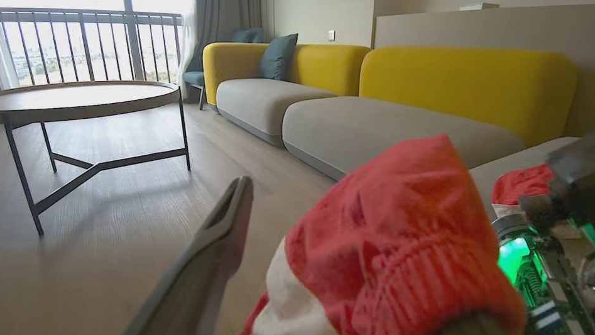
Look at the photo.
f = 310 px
I'm trying to figure out if the spot at <291, 107> or the spot at <342, 133> is closer to the camera. Which?

The spot at <342, 133> is nearer.

Estimate the camera's range to the spot at <48, 100>. Give it in feet.

Roughly 3.8 ft from the viewpoint.

In this photo, does the spot at <294, 210> lie less than 3 ft from the point the shot was taken from? Yes or no?

no

